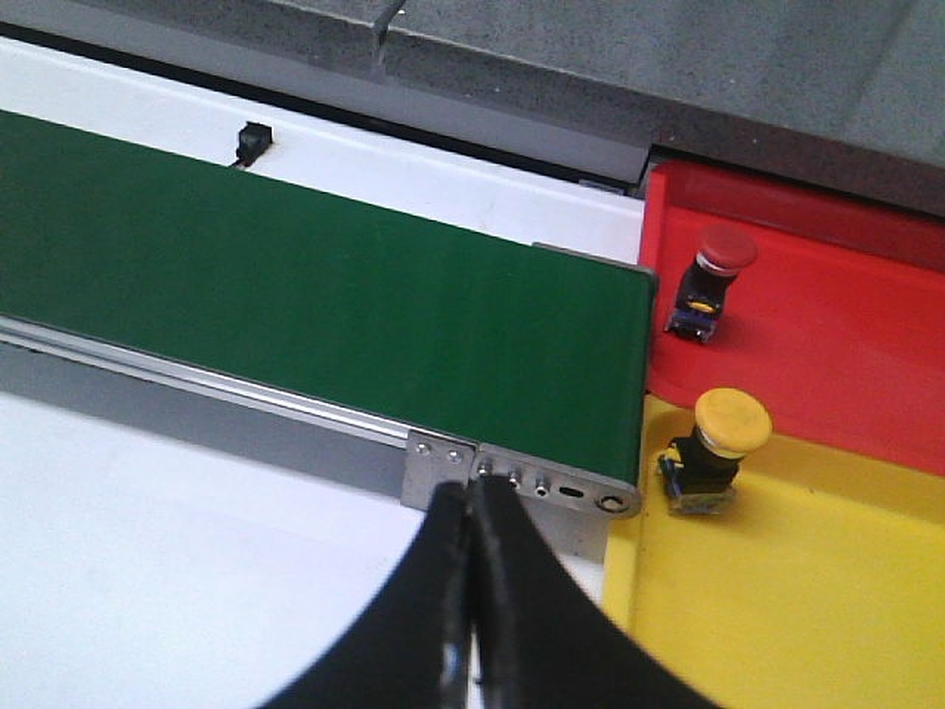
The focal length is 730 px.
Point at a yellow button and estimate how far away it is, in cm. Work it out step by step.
Location: (733, 421)
Edges: (697, 423), (771, 423)
Size in pixels = 771 − 697 = 74 px
True size ≈ 3.6 cm
Depth = focal length × true size / size in pixels = 730 × 3.6 / 74 = 35.5 cm
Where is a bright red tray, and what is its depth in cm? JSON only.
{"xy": [832, 333], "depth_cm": 51.9}
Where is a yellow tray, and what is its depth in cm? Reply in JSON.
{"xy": [802, 597], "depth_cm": 38.3}
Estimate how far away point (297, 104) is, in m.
0.629
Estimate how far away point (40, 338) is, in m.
0.359
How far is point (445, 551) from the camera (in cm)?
8.9
